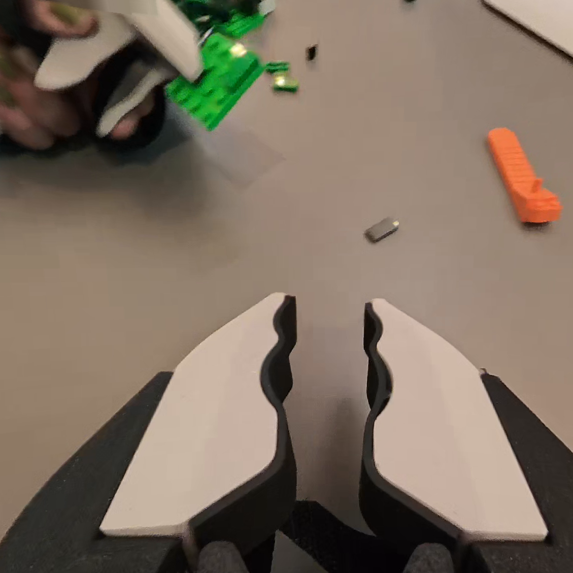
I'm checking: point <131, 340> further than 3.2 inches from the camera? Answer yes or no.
yes
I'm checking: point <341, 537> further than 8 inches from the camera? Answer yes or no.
no
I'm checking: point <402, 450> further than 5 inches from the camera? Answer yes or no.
no
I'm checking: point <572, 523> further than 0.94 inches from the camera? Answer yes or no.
yes
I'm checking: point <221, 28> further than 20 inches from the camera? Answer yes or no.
no
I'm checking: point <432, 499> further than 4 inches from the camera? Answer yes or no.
no
